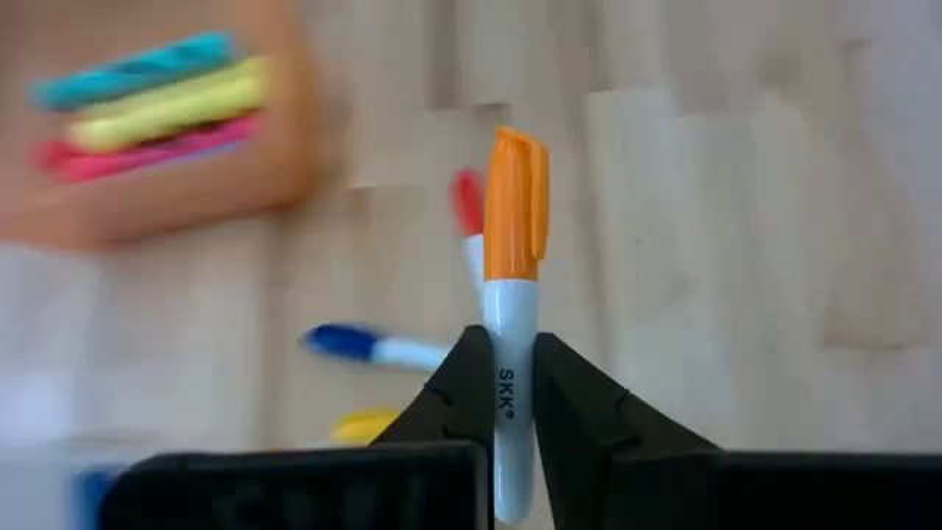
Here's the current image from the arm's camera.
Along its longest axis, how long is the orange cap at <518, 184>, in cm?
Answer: 3.2
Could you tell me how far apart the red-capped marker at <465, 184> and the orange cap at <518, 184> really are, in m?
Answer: 0.153
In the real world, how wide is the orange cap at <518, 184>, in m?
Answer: 0.013
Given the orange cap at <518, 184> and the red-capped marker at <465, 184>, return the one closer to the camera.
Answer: orange cap
